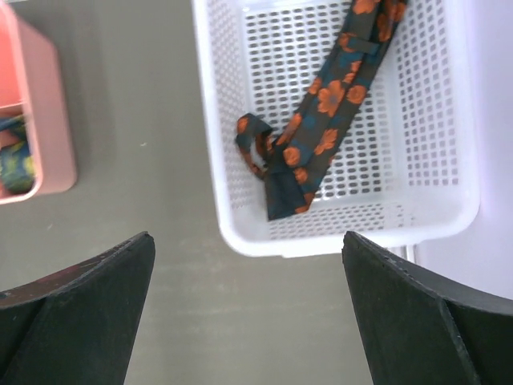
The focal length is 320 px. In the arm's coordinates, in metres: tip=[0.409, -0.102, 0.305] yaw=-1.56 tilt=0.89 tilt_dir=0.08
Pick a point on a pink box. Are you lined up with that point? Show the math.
Pink box: pixel (30, 87)
Going straight down, the gripper lands at: (267, 214)
Offset right in the image ≈ -0.279 m
Offset up in the image ≈ 0.148 m
Image right, in the arm's axes = (cos(yaw), sin(yaw)) = (cos(-1.56), sin(-1.56)) = (0.011, -1.000)
Image up, in the arm's axes = (-sin(yaw), cos(yaw)) = (1.000, 0.011)
Move = offset right × image right + offset up × image up = -0.279 × (0.011, -1.000) + 0.148 × (1.000, 0.011) = (0.145, 0.281) m
New position = tip + move = (0.409, -0.102) + (0.145, 0.281) = (0.554, 0.179) m
Length of the move = √(0.145² + 0.281²) = 0.316 m
Lined up (within 0.02 m)? 0.316 ≥ 0.02, so no
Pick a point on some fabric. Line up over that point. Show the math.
Fabric: pixel (298, 158)
Going straight down, the gripper lands at: (267, 214)
Offset right in the image ≈ 0.038 m
Offset up in the image ≈ 0.070 m
Image right, in the arm's axes = (cos(yaw), sin(yaw)) = (cos(-1.56), sin(-1.56)) = (0.011, -1.000)
Image up, in the arm's axes = (-sin(yaw), cos(yaw)) = (1.000, 0.011)
Move = offset right × image right + offset up × image up = 0.038 × (0.011, -1.000) + 0.070 × (1.000, 0.011) = (0.070, -0.037) m
New position = tip + move = (0.409, -0.102) + (0.070, -0.037) = (0.479, -0.139) m
Length of the move = √(0.070² + (-0.037)²) = 0.079 m
Lined up before the move (within 0.02 m)? 0.079 ≥ 0.02, so no
